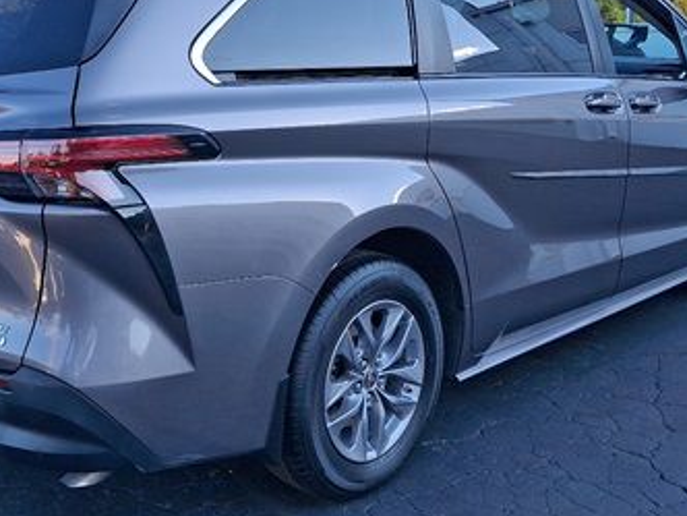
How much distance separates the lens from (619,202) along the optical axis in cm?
428

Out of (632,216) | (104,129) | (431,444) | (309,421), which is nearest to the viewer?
(104,129)

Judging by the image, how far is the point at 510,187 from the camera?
360 cm

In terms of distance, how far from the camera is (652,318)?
17.0 feet

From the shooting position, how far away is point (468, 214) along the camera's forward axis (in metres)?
3.39

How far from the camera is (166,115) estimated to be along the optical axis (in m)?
2.47

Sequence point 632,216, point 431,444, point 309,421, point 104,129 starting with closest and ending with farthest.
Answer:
point 104,129 → point 309,421 → point 431,444 → point 632,216

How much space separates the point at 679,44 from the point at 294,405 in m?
3.03

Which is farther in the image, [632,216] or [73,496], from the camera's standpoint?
[632,216]

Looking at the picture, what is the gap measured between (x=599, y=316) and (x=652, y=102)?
99 centimetres

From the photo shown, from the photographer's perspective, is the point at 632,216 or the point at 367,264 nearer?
the point at 367,264

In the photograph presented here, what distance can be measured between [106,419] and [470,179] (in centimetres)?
156

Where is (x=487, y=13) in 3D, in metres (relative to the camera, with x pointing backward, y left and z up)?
(-3.67, -0.54, 0.92)

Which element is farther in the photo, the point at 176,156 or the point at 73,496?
the point at 73,496

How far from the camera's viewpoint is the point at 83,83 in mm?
2390

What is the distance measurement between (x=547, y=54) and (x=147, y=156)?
2.06 metres

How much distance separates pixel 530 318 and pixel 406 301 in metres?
0.82

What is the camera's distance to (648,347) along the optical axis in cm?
474

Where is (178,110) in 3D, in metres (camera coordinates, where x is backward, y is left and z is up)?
(-2.50, 0.43, 0.39)

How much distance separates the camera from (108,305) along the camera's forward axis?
2.43 meters

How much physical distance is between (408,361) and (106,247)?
131cm

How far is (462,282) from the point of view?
3441mm

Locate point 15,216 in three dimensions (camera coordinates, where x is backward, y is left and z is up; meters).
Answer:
(-2.37, 0.82, 0.10)
